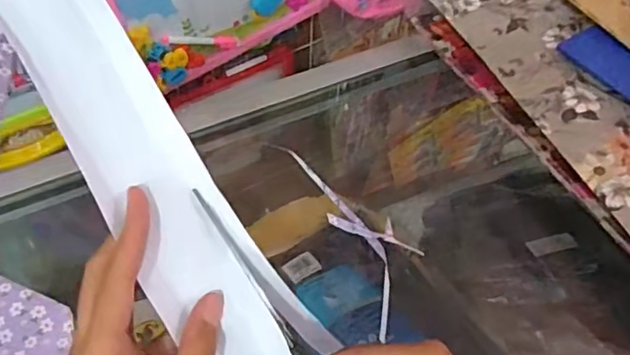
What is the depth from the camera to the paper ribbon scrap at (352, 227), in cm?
43.0
